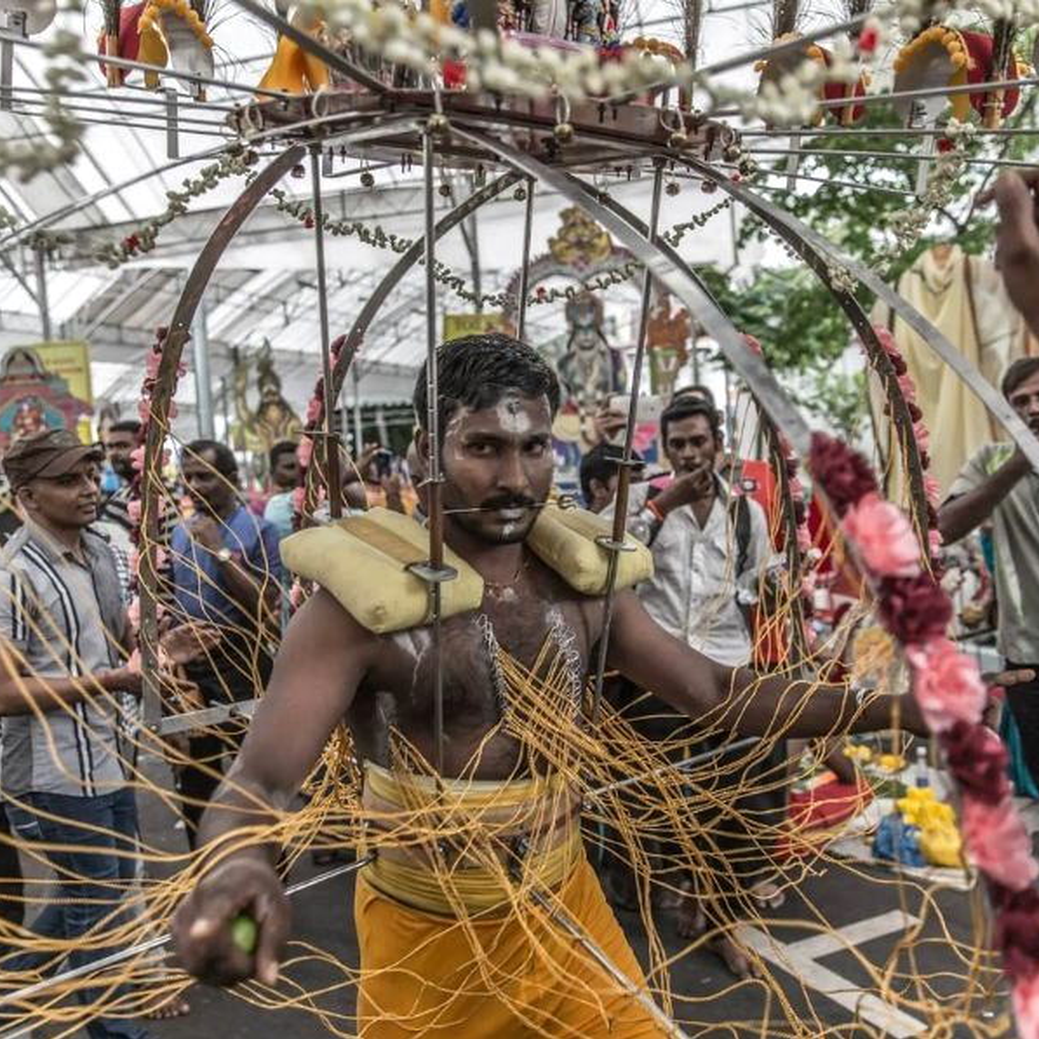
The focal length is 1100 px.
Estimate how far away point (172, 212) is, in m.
1.946
